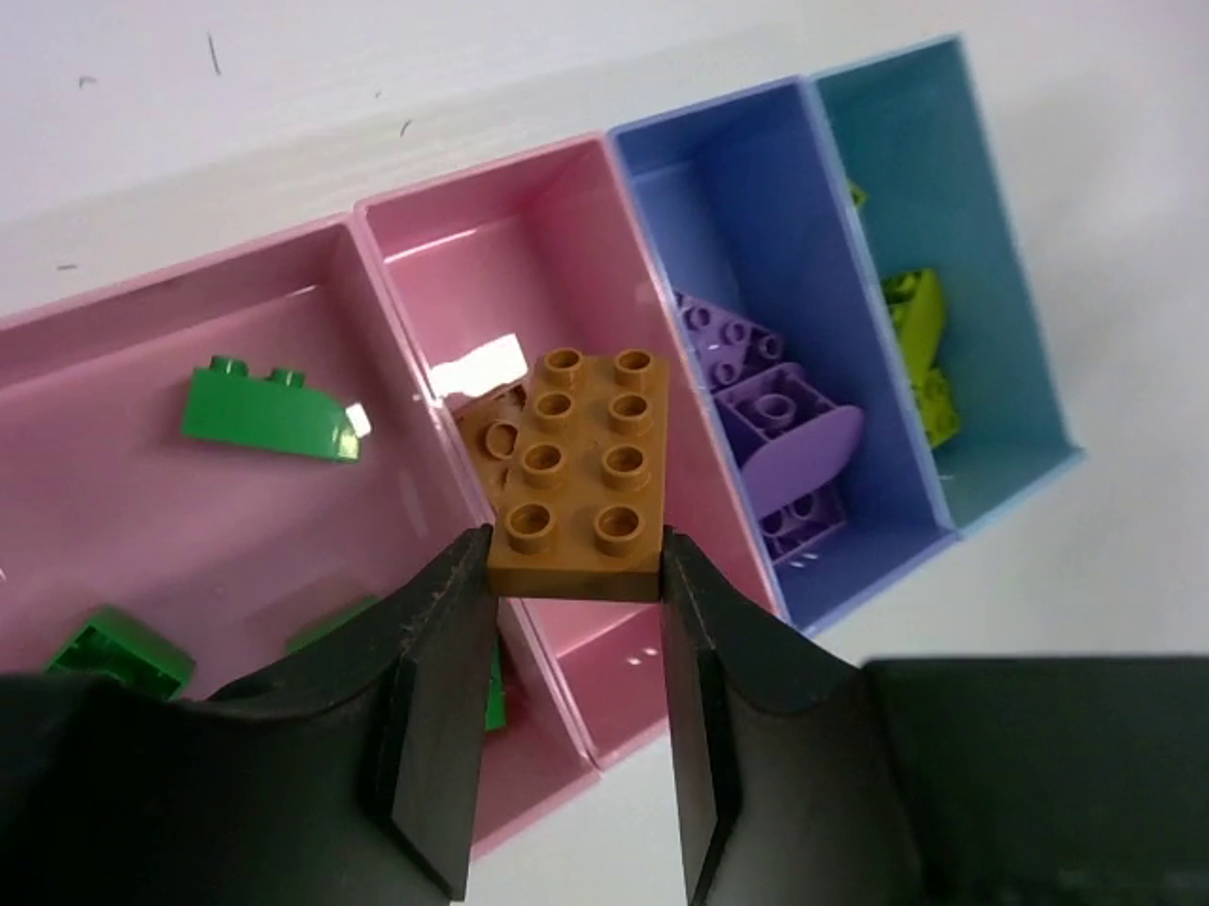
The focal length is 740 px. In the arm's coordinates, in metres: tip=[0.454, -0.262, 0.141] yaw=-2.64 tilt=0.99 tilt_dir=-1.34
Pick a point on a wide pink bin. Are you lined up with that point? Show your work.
Wide pink bin: pixel (514, 259)
Spot straight below the gripper: (578, 545)
Offset right in the picture ~ 0.018 m, after correcting for the viewing angle (in raw pixels, the point is left of the landing spot)
Offset up in the picture ~ 0.096 m
Picture right, in the arm's axes = (cos(yaw), sin(yaw)) = (cos(-2.64), sin(-2.64)) = (-0.877, -0.481)
Picture up, in the arm's axes = (-sin(yaw), cos(yaw)) = (0.481, -0.877)
Move = offset right * picture right + offset up * picture up = 0.018 * (-0.877, -0.481) + 0.096 * (0.481, -0.877) = (0.030, -0.093) m
Goal = tip + move = (0.454, -0.262) + (0.030, -0.093) = (0.484, -0.355) m
Length of the move = sqrt(0.030**2 + (-0.093)**2) = 0.098 m
Lined up (within 0.02 m)? 0.098 >= 0.02, so no
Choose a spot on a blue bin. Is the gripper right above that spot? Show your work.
Blue bin: pixel (741, 199)
Spot straight below the gripper: (578, 545)
Offset right in the picture ~ 0.100 m
Offset up in the picture ~ 0.123 m
Picture right, in the arm's axes = (cos(yaw), sin(yaw)) = (cos(-2.64), sin(-2.64)) = (-0.877, -0.481)
Picture up, in the arm's axes = (-sin(yaw), cos(yaw)) = (0.481, -0.877)
Move = offset right * picture right + offset up * picture up = 0.100 * (-0.877, -0.481) + 0.123 * (0.481, -0.877) = (-0.029, -0.156) m
Goal = tip + move = (0.454, -0.262) + (-0.029, -0.156) = (0.425, -0.418) m
Length of the move = sqrt((-0.029)**2 + (-0.156)**2) = 0.159 m
Lined up (within 0.02 m)? 0.159 >= 0.02, so no
